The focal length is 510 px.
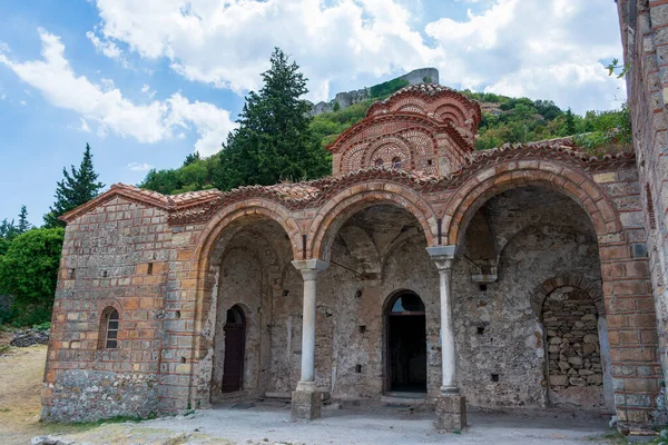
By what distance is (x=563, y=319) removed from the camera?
9953 mm

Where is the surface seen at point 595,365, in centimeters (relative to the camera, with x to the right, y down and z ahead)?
(492, 270, 956)

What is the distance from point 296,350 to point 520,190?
21.5ft

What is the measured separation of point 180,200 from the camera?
11195 millimetres

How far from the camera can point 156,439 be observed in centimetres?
768

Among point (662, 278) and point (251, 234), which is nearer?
point (662, 278)

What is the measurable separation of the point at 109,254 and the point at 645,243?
10197 millimetres

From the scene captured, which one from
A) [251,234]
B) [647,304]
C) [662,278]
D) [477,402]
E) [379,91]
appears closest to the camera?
[662,278]

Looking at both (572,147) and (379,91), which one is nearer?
(572,147)

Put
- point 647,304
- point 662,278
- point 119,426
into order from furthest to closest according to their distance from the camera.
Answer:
point 119,426 > point 647,304 > point 662,278

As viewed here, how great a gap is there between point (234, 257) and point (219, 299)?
1159mm

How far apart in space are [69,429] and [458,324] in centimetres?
809

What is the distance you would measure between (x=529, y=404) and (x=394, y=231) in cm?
446

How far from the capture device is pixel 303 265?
968cm

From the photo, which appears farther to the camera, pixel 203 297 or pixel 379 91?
pixel 379 91

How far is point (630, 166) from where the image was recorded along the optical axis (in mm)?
7242

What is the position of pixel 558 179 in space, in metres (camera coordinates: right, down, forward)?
(3.44, -0.66, 7.78)

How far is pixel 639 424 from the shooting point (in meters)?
6.45

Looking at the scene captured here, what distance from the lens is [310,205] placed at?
9.86 m

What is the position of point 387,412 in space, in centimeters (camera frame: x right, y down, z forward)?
(110, 385, 1030)

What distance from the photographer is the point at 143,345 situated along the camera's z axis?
10.3 m

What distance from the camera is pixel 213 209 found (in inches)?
417

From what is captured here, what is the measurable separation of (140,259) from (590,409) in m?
9.44
